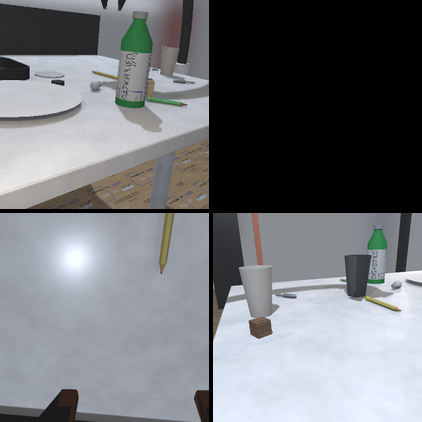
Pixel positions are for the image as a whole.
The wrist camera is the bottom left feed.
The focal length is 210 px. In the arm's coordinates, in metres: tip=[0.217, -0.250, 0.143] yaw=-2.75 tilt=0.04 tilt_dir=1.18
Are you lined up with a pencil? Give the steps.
Pencil: at (165, 239)
Spot straight below the gripper: (129, 250)
Error right in the picture ~ 0.044 m
Error up in the picture ~ 0.018 m
Picture right, in the arm's axes = (cos(yaw), sin(yaw)) = (cos(-2.75), sin(-2.75)) = (-0.924, -0.382)
Picture up, in the arm's axes = (-sin(yaw), cos(yaw)) = (0.382, -0.924)
Move = error right * picture right + error up * picture up = 0.044 * (-0.924, -0.382) + 0.018 * (0.382, -0.924) = (-0.034, -0.033) m
New position = tip + move = (0.217, -0.250) + (-0.034, -0.033) = (0.183, -0.283) m
Length of the move = sqrt((-0.034)**2 + (-0.033)**2) = 0.047 m
Lined up (within 0.02 m)? 0.047 >= 0.02, so no
